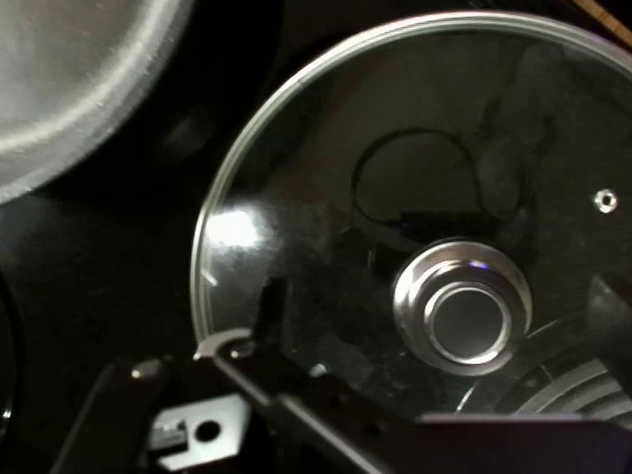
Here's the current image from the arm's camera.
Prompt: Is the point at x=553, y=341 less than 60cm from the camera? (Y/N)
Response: Y

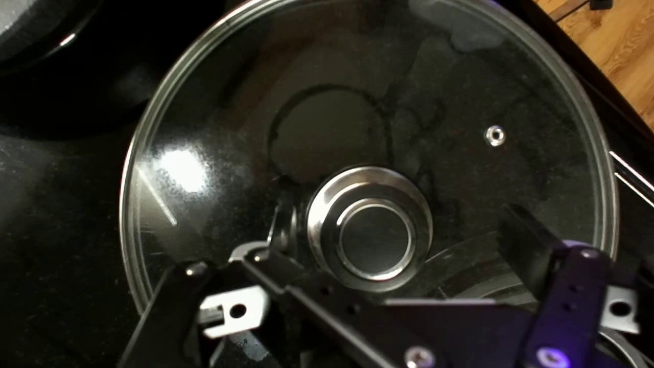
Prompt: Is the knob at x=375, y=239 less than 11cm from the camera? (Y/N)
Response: N

